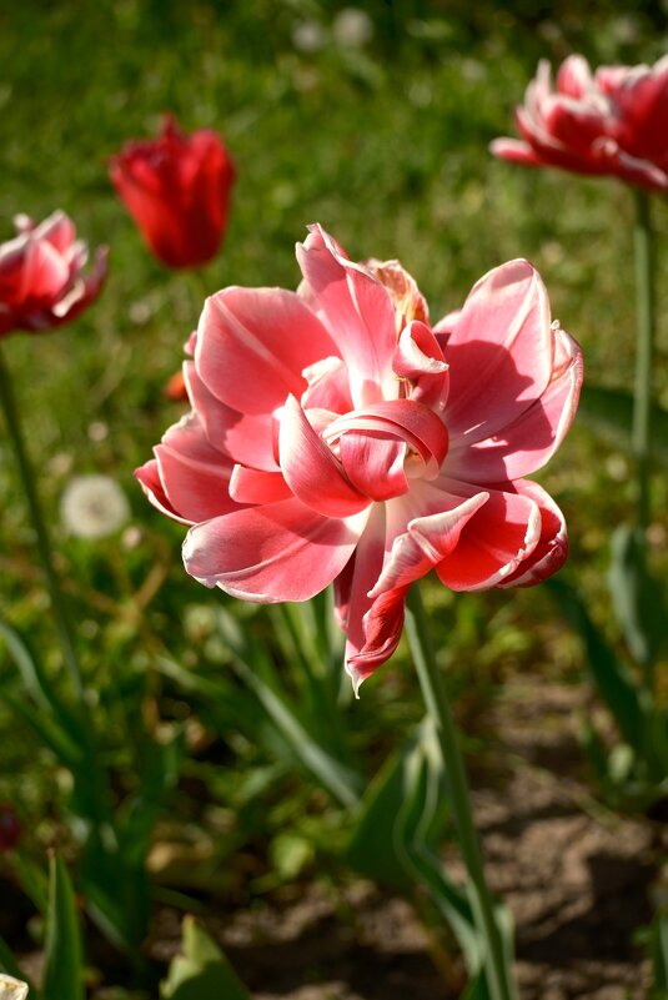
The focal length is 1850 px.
In camera coordinates, the curled petal at column 271, row 551 has a depth of 50.6 cm.
As for the pink tulip at column 368, row 440 and the tulip leaf at column 412, row 837, the farther away is the tulip leaf.
A straight line from the curled petal at column 271, row 551 to the pink tulip at column 368, row 440 would be 4.4 cm long.
Of the spot at pixel column 581, row 788 and the spot at pixel column 221, row 546, the one farther from the camera is the spot at pixel column 581, row 788.
The tulip stem at column 643, row 377 appears at a camera distance of 70.3 cm.
From where the picture was taken, the tulip in background at column 176, row 192 is about 76.6 cm away.
The spot at pixel column 642, row 742 sits 75.5 cm from the camera.
